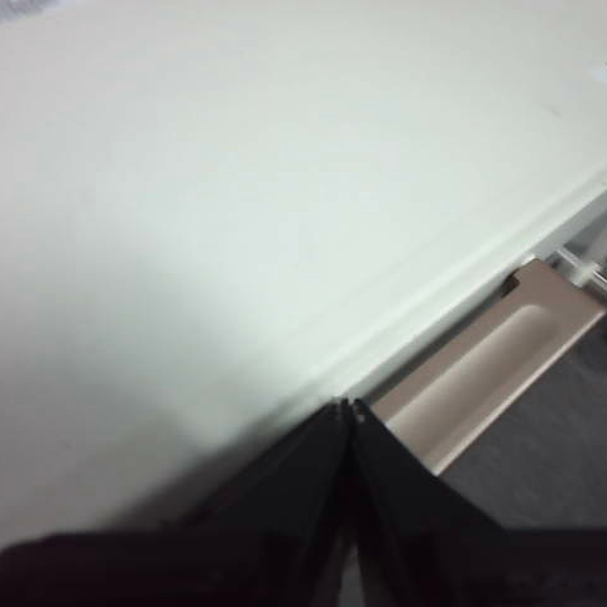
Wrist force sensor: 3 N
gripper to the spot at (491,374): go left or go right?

right

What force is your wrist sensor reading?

3 N

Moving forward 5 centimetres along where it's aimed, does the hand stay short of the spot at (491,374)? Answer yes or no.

No.

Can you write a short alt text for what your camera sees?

Close-up of a smooth white surface beside a brownish-pink piece with a shallow groove, with dark gripper fingers at the bottom.

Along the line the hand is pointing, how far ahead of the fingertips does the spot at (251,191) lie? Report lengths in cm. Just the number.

6.4

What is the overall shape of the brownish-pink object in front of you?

A long rectangle

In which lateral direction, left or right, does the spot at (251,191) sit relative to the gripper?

left

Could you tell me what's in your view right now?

A large, plain white surface fills most of my view, with a brownish-pink grooved piece beside its edge on the right, a dark grey area below that, and my black gripper fingers at the bottom.

